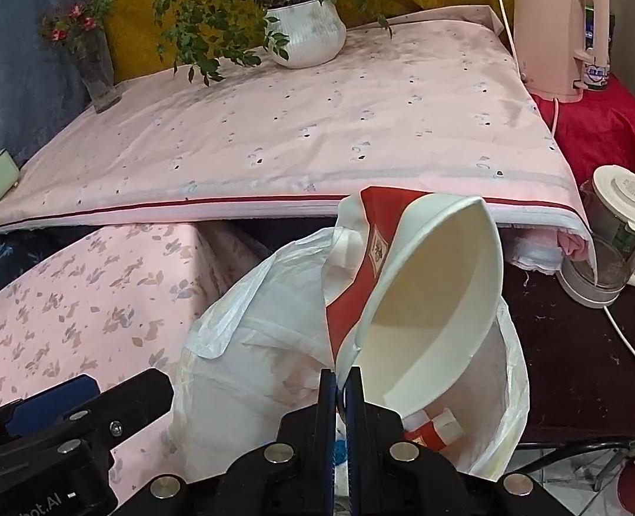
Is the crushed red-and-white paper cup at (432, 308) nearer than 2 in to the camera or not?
no
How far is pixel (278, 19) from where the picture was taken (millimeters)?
558 mm.
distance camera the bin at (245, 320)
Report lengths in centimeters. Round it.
Depth: 29 cm.
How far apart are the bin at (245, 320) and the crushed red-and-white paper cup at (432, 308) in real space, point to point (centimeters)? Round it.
Roughly 18 cm in a straight line.
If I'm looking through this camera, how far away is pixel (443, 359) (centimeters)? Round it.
That's 14 cm.
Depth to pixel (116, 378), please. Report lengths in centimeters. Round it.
It's 29 cm away.
